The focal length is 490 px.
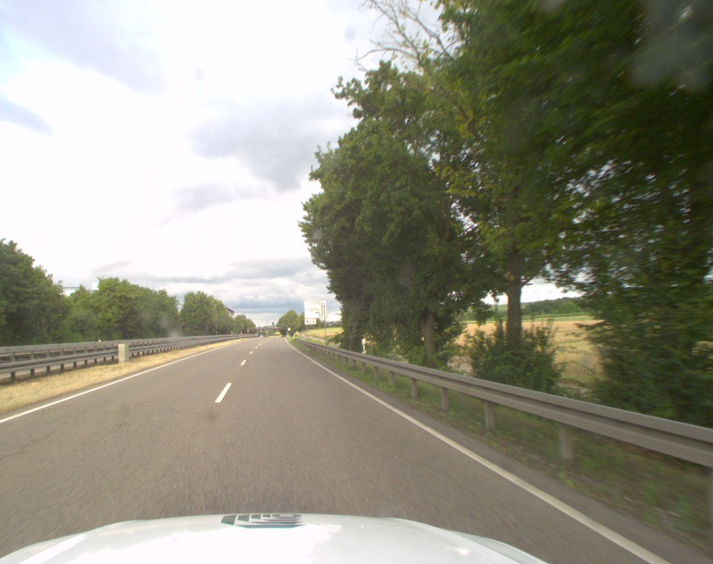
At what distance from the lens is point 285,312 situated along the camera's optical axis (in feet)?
177

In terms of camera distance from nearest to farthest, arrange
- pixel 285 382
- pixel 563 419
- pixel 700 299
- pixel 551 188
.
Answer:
pixel 563 419 < pixel 700 299 < pixel 551 188 < pixel 285 382

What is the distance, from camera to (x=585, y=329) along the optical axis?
28.8ft

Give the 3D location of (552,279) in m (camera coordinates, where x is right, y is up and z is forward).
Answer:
(3.95, -0.01, 11.48)

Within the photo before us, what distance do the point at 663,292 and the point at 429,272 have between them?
10.6 metres

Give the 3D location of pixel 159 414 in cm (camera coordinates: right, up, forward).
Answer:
(-366, -242, 835)

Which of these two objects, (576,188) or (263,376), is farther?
(263,376)

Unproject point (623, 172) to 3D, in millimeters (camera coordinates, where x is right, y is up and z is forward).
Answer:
(3505, 1431, 7801)

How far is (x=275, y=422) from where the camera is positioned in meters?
7.92

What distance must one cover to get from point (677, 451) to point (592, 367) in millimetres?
4503

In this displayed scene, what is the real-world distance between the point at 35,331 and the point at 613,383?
1772 inches

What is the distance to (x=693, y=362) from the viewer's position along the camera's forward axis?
7.44 metres

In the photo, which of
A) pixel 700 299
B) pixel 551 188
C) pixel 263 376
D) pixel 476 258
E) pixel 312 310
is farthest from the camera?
pixel 312 310

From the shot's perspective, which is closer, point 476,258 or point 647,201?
point 647,201

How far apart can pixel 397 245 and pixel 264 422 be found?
11689 mm

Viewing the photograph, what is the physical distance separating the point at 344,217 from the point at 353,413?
10.8m

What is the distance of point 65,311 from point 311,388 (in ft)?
134

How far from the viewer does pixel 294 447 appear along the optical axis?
245 inches

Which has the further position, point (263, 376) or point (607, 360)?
point (263, 376)

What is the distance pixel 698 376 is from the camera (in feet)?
22.6

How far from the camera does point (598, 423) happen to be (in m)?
5.73

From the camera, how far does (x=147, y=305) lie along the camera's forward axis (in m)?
67.4

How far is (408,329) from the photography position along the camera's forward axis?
832 inches
